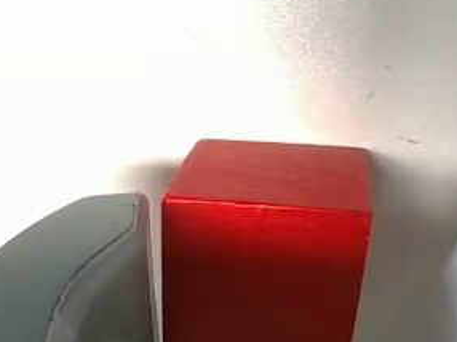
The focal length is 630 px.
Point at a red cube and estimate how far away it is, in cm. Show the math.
Pixel: (266, 254)
Edges: (161, 251), (365, 265)
Size in the image = sqrt((365 - 161)^2 + (265 - 251)^2) = 204 px
Real size ≈ 4.0 cm
Depth = focal length * real size / size in the image = 630 * 4.0 / 204 = 12.4 cm
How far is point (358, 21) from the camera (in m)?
0.13
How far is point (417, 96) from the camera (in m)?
0.14
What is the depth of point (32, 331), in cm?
8.5
